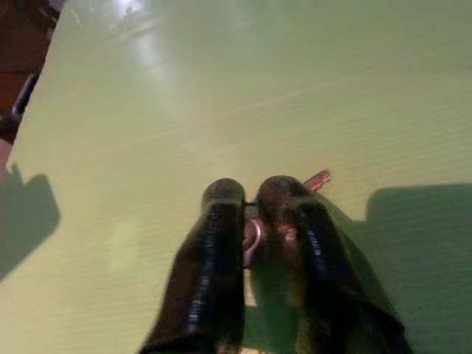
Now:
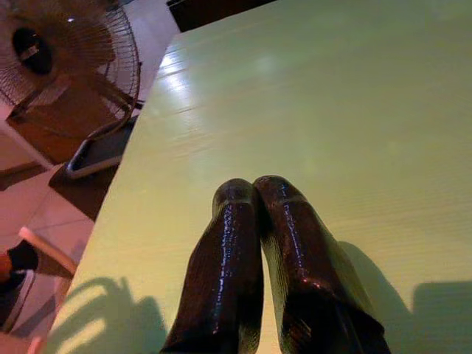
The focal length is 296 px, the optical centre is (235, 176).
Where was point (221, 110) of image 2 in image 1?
out of view
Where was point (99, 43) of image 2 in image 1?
out of view
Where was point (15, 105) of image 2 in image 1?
out of view
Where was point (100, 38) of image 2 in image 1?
out of view
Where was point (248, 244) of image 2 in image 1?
on the gripper
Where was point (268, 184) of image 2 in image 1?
on the gripper
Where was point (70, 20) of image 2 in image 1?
out of view
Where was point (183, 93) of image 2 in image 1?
out of view
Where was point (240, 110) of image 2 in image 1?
out of view
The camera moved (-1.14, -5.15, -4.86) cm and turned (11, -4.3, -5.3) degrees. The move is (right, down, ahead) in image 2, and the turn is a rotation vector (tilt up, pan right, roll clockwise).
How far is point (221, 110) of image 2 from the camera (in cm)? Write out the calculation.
In image 1: out of view, so can't triangulate
Depth by eye ≈ 30.7 cm
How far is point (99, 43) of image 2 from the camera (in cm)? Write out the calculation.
In image 1: out of view, so can't triangulate
Depth by eye ≈ 64.5 cm
